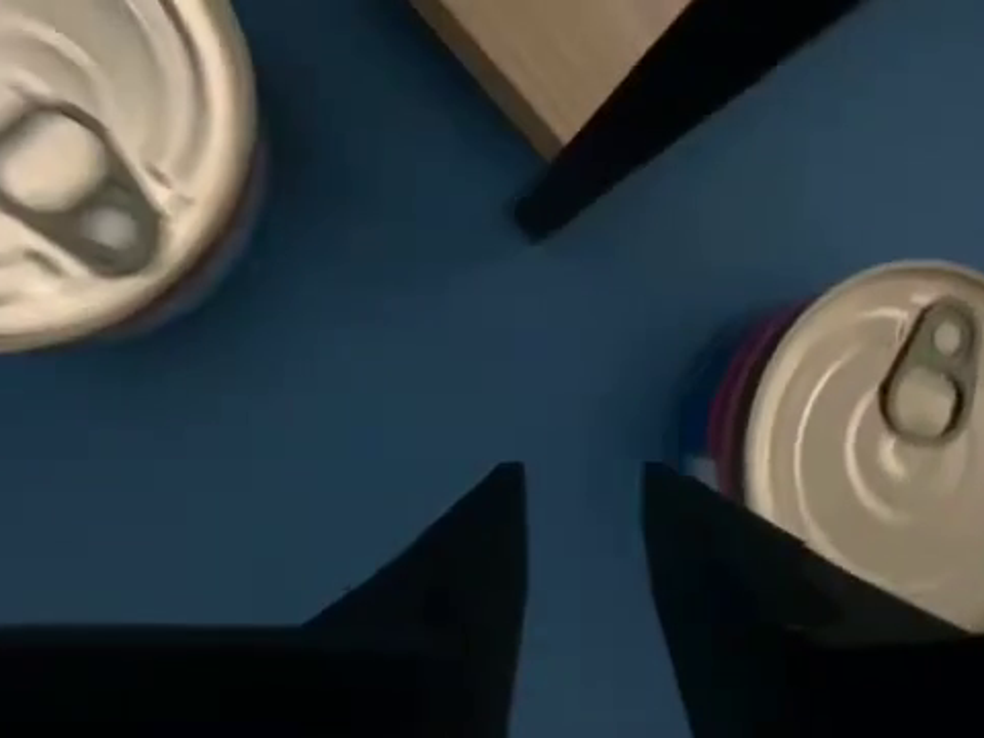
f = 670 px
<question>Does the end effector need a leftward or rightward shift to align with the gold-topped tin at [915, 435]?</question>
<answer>Right for the gold-topped tin at [915, 435].</answer>
